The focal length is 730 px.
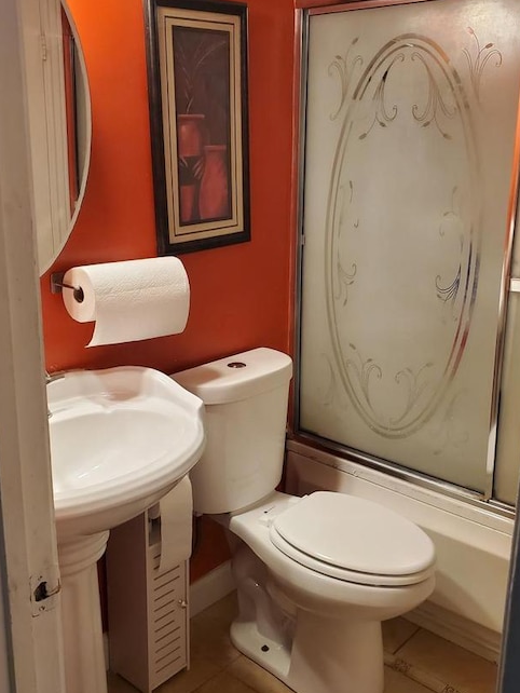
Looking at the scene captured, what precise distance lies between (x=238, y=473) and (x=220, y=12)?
125cm

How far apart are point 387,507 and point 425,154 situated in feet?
3.38

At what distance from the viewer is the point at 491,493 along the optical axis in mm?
2055

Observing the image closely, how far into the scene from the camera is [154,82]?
71.8 inches

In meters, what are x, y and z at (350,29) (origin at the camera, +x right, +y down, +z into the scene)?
(0.26, -0.91, 2.09)

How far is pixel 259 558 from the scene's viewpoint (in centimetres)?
214

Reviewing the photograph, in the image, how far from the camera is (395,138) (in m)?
2.05

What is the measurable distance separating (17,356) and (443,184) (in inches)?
56.8

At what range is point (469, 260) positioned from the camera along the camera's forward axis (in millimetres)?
1973

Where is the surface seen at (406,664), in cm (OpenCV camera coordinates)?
(43, 94, 216)

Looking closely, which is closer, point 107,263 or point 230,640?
point 107,263

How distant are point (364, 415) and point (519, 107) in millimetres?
1005

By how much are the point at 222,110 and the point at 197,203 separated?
262 millimetres

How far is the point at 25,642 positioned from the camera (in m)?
0.94

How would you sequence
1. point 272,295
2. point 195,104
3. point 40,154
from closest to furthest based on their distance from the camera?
point 40,154
point 195,104
point 272,295

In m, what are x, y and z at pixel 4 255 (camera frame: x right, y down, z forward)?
(-0.28, -0.10, 0.82)

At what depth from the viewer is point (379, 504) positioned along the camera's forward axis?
2160mm

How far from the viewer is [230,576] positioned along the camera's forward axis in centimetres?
244

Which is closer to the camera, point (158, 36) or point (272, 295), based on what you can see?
point (158, 36)

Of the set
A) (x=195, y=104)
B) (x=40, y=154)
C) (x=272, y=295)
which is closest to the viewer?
(x=40, y=154)

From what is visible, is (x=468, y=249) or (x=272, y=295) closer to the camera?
(x=468, y=249)

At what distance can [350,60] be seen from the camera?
210cm

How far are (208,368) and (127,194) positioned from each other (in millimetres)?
528
